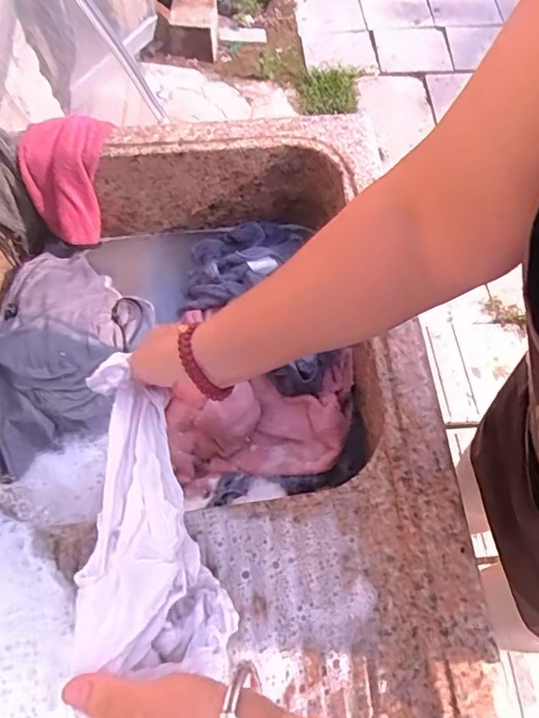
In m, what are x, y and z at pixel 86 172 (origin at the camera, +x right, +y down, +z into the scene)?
(-0.218, -0.223, 0.634)

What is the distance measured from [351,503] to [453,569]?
97mm

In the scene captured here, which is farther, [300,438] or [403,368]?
[300,438]

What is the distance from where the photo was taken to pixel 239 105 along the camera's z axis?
1891 millimetres

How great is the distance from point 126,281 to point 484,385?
966 mm

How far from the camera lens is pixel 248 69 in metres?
1.914

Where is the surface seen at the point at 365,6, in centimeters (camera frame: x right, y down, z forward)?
(40.3, -146.9, 216.9)

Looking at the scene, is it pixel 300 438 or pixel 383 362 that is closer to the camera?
pixel 383 362

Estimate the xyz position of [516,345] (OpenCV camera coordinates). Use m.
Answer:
(0.668, -0.036, 1.413)

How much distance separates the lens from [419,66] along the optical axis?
6.679 feet

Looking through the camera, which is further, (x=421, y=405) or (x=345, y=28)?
(x=345, y=28)

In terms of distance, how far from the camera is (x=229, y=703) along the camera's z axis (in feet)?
0.898

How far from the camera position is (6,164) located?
614 millimetres

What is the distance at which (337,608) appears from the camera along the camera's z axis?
1.404 ft

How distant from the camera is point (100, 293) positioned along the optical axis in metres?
0.680

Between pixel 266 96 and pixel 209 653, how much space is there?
6.369 feet

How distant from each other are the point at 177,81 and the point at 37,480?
1.566 metres

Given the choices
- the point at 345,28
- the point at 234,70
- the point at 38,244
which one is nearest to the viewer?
the point at 38,244

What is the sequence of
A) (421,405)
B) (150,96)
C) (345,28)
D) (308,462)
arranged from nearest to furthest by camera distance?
(421,405) → (308,462) → (150,96) → (345,28)

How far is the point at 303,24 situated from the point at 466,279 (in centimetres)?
219.8

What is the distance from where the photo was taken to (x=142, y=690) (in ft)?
0.936

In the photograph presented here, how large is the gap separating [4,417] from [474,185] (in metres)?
0.539

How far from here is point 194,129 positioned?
0.643 meters
